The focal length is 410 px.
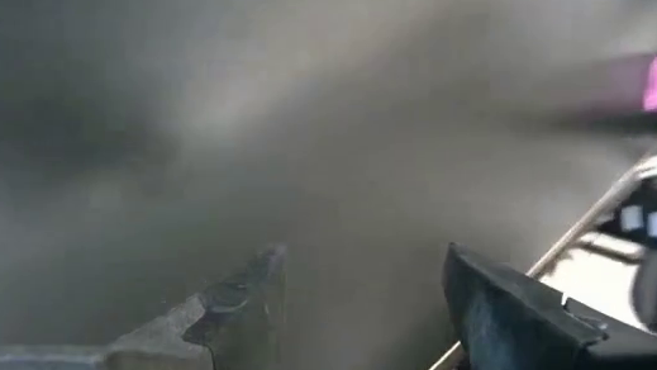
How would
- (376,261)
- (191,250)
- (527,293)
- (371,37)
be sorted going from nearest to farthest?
(527,293) → (191,250) → (371,37) → (376,261)

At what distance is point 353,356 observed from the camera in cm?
33.7

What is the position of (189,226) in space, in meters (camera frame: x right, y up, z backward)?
(-0.083, -0.025, -0.245)

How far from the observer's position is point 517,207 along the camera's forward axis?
0.410 m

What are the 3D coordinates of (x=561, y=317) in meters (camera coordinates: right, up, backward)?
(0.038, -0.022, -0.066)

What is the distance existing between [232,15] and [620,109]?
1.557ft

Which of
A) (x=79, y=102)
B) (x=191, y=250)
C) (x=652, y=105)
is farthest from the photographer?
(x=652, y=105)

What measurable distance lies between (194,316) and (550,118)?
43.2cm

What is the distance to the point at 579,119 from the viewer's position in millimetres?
438

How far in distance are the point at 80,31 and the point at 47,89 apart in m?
0.032

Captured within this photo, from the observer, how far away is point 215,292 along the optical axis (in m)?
0.076

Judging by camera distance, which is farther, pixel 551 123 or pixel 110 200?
pixel 551 123

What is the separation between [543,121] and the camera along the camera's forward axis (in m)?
0.405

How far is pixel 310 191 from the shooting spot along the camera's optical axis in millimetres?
282

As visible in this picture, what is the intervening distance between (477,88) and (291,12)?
0.586 feet

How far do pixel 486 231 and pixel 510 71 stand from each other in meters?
0.149

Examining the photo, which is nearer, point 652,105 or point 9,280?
point 9,280

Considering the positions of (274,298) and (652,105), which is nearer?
(274,298)

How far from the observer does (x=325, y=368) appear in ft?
1.064

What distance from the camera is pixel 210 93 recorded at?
0.770ft

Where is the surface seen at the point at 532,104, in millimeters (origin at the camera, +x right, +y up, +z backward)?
(195, 77, -390)

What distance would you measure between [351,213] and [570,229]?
319mm

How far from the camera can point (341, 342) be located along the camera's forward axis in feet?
1.071
